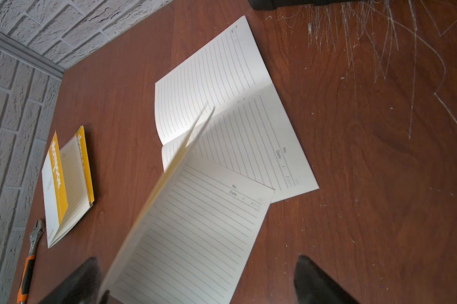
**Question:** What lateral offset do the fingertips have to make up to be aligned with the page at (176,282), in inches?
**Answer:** The left/right gap between the gripper fingers and the page at (176,282) measures 1.3 inches to the left.

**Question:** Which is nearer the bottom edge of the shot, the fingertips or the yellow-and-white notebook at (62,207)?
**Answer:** The fingertips are closer to the bottom edge than the yellow-and-white notebook at (62,207).

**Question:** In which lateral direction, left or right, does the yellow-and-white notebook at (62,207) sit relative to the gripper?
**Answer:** The lateral correction needed for the yellow-and-white notebook at (62,207) is to the left.

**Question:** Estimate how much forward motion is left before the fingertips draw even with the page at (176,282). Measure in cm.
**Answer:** The gripper's remaining advance to be level with the page at (176,282) is 11.8 centimetres.

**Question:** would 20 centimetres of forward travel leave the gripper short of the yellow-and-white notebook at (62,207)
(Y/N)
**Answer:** Y.

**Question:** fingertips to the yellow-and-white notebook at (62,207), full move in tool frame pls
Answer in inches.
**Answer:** In the end effector's own frame, reaching the yellow-and-white notebook at (62,207) takes a move of 10.9 inches to the left, 7.4 inches down and 10.1 inches forward.

